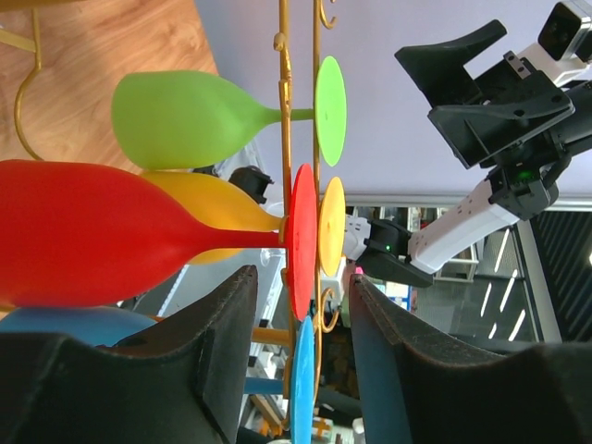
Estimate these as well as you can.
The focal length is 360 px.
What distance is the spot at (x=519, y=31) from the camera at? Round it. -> 25 inches
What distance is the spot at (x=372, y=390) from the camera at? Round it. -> 4 inches
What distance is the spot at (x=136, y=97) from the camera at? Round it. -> 11 inches
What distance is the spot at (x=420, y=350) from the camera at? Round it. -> 3 inches
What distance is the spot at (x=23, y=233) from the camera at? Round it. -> 6 inches
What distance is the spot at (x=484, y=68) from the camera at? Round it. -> 27 inches
